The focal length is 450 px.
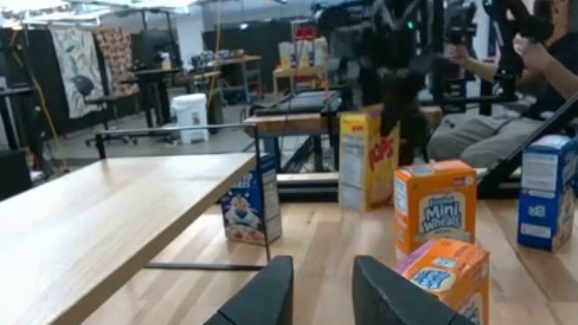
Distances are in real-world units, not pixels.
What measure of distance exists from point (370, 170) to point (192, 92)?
163.65 inches

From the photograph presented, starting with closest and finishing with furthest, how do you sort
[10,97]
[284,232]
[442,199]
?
[442,199] < [284,232] < [10,97]

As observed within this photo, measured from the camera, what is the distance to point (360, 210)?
1.908 ft

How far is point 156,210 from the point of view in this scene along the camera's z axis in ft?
1.12

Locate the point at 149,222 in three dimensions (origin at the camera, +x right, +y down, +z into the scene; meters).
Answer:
(-0.099, 0.043, 0.315)

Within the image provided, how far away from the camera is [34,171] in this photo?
3.61 m

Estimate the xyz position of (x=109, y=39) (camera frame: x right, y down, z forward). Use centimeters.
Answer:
(-152.1, -103.1, 387.4)

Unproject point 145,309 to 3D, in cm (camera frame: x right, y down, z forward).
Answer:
(-15.9, 16.2, 48.3)

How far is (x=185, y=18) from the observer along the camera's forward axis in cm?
442.2

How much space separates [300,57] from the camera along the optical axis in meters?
2.32

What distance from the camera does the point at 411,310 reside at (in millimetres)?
75

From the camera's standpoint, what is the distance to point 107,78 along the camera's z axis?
3.86m

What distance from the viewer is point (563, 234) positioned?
0.53m

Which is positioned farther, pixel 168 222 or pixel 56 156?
pixel 56 156

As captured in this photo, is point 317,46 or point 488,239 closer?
point 488,239

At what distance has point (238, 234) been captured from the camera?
631 mm

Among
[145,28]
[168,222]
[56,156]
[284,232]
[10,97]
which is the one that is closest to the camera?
[168,222]

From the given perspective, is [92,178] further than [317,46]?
No

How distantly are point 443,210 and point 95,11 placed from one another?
4.61m

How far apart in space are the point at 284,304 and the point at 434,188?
40.3 centimetres

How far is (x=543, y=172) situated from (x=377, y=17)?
262mm

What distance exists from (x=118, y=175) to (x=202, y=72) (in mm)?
4132

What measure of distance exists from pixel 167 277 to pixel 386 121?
1.110ft
